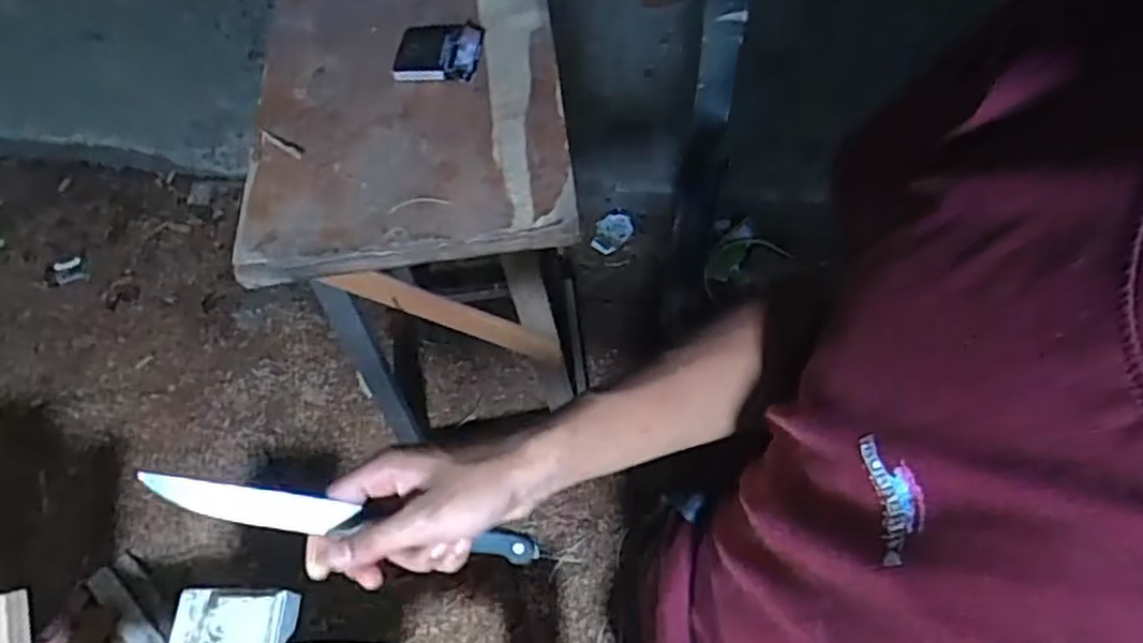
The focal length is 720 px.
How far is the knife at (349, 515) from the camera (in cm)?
42.4
